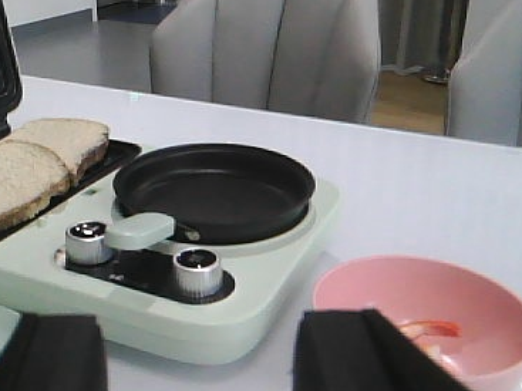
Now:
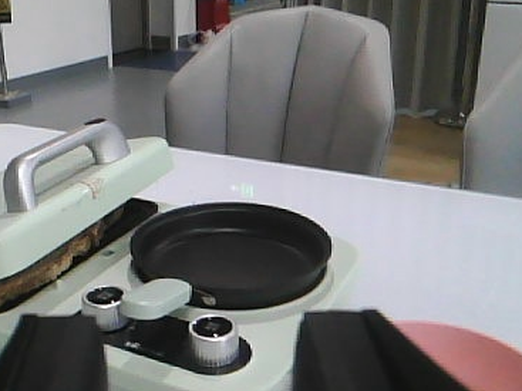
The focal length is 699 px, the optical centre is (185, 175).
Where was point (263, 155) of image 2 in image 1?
[249, 104]
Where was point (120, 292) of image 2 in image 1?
[103, 225]
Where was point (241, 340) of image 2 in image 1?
[224, 272]
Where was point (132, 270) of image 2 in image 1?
[116, 207]
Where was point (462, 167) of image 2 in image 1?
[447, 118]
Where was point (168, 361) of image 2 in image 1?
[152, 292]
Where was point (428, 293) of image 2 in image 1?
[410, 233]
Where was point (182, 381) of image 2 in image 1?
[167, 310]
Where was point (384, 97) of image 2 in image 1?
[371, 46]
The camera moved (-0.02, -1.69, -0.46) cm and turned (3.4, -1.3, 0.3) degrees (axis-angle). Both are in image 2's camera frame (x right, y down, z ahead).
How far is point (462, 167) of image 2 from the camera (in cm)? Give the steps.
Match in image 1: (447, 118)
Lens distortion: small
With the camera's turn undone = (447, 118) rotated by (-3.4, 1.3, -0.3) degrees = (464, 158)
Shift in y = 158 - 167 = -9 px, too small to triangulate
Depth ≈ 119.1 cm
